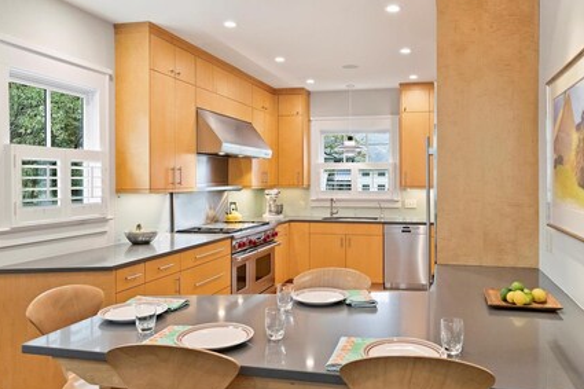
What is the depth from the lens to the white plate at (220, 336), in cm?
155.3
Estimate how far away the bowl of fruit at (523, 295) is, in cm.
188.7
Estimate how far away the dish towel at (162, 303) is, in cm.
194.2
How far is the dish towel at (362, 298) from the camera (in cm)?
198.1
